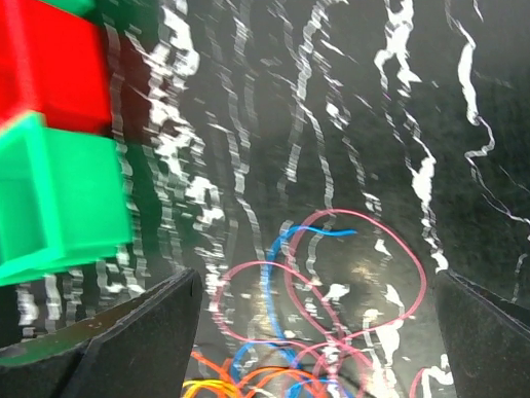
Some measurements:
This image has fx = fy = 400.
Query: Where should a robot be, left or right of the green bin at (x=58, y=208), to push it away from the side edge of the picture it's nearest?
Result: Left.
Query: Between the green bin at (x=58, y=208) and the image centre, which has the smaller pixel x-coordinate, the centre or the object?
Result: The object.
